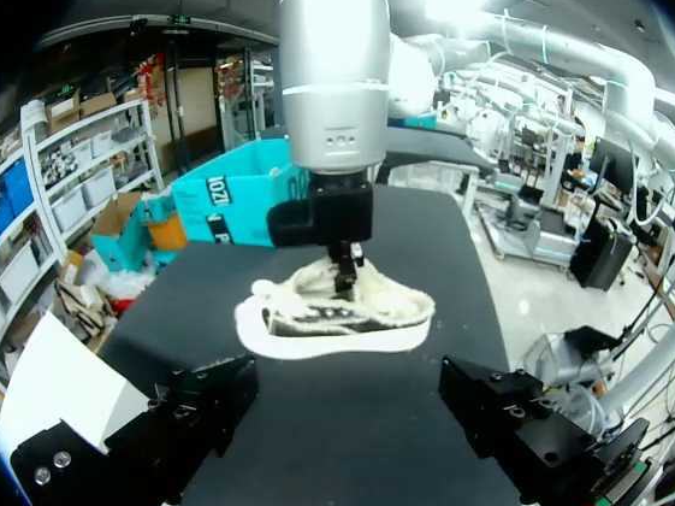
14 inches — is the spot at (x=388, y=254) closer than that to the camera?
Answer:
No.
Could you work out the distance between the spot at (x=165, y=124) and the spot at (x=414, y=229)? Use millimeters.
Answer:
2535 millimeters.
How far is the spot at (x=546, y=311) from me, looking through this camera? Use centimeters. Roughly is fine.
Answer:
121 centimeters.
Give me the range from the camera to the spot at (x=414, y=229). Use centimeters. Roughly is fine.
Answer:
57 centimeters.
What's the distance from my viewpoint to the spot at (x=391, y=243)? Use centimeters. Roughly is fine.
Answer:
53 centimeters.
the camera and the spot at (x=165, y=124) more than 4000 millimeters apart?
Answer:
No.
